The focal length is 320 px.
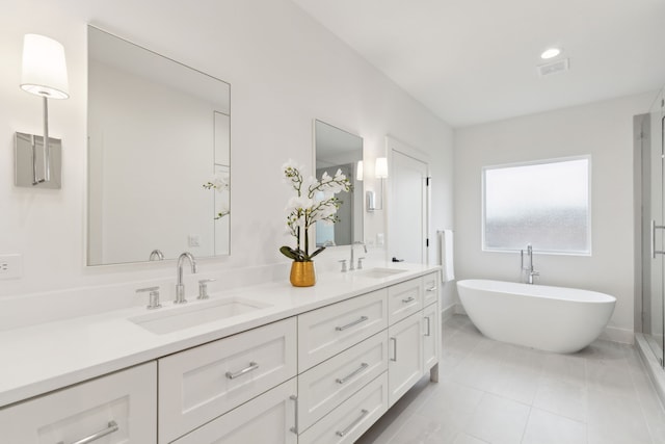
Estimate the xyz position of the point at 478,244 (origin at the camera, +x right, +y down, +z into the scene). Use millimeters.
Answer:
(2041, 320, 4438)

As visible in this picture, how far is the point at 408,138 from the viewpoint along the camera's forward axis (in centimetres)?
346

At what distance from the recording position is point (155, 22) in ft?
4.60

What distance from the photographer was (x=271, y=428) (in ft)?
3.83

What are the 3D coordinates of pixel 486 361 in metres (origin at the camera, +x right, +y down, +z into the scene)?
(1.42, 1.28, 2.91)

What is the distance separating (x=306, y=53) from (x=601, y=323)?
3462 millimetres

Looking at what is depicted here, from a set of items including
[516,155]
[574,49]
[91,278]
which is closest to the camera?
[91,278]

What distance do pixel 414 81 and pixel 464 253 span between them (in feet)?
8.36

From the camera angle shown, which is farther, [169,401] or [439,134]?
[439,134]

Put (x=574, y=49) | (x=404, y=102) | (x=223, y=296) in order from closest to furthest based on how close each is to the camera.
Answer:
(x=223, y=296) → (x=574, y=49) → (x=404, y=102)

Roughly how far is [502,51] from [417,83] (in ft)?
2.64

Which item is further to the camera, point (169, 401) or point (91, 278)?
point (91, 278)

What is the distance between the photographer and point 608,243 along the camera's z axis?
11.7ft

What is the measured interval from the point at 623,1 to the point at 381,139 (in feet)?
5.93

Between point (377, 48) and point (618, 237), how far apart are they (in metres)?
3.34

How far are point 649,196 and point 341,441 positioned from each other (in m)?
3.77

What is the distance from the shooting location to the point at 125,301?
49.9 inches

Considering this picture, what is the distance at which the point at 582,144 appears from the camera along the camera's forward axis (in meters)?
3.71

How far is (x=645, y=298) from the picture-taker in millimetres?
3262

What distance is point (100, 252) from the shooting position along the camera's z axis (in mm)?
1226

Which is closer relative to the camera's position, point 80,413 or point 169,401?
point 80,413

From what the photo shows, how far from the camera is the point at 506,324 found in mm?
3318

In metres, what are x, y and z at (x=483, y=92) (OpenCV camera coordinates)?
(1.62, -1.39, 3.40)
